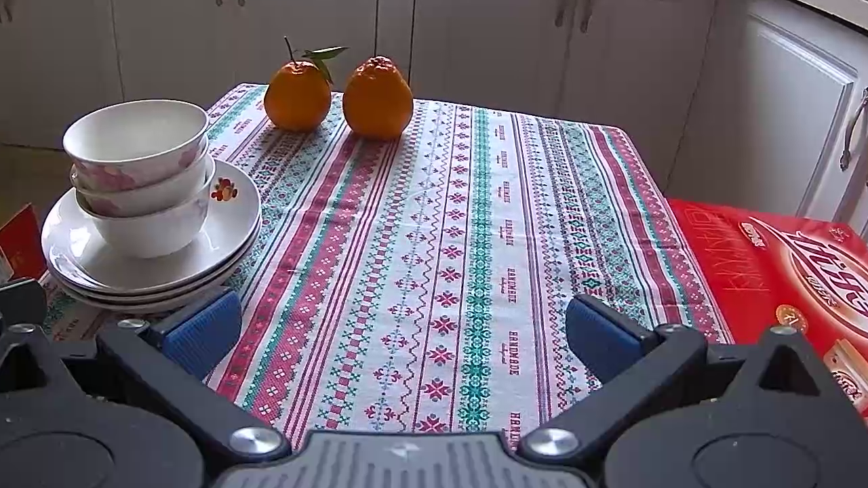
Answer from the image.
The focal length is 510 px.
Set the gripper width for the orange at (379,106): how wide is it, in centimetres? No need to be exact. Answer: about 8 centimetres
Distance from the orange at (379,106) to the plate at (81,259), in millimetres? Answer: about 345 millimetres
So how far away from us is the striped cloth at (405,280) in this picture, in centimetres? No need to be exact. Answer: about 38 centimetres
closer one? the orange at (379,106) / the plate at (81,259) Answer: the plate
